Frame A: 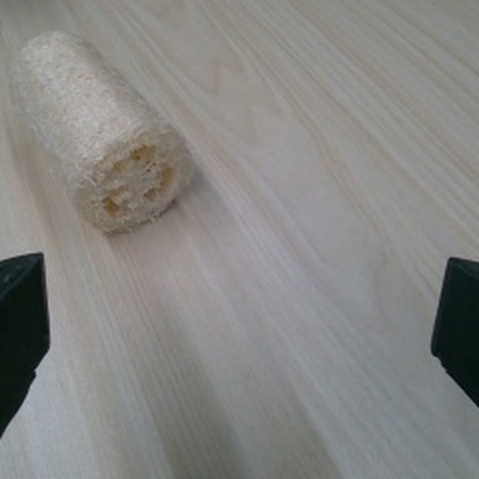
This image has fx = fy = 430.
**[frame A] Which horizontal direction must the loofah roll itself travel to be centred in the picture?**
Right

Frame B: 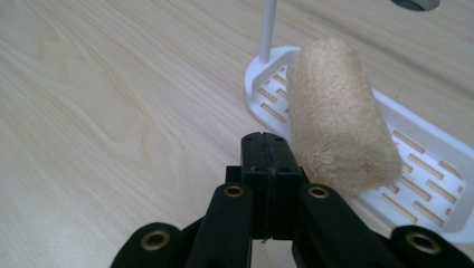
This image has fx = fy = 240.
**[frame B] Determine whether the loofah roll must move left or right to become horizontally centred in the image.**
Left

